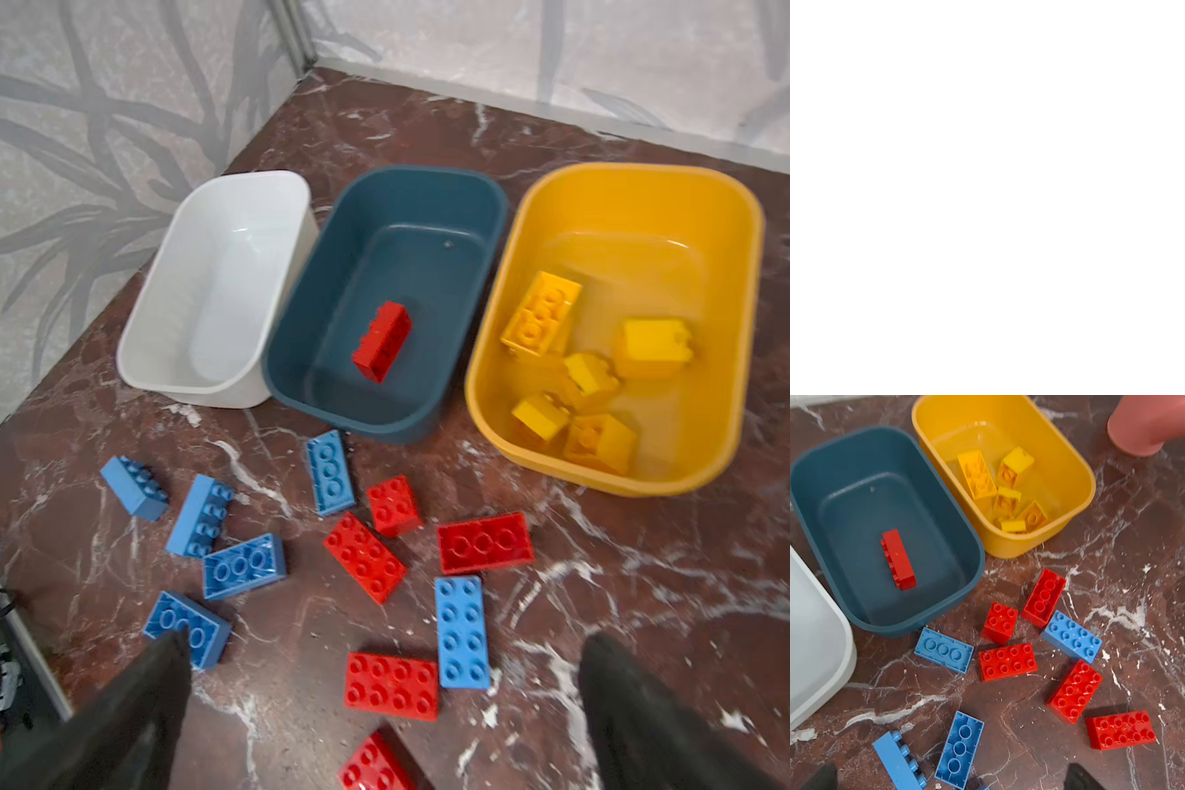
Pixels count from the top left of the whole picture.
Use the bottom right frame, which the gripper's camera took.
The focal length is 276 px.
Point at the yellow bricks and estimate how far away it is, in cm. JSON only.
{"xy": [977, 473], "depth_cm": 34.9}
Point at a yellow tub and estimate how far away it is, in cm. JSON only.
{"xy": [1070, 463], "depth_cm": 36.3}
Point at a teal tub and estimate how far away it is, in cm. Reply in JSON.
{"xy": [856, 486], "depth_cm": 39.1}
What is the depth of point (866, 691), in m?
0.316
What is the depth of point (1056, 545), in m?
0.390
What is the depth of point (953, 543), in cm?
36.0
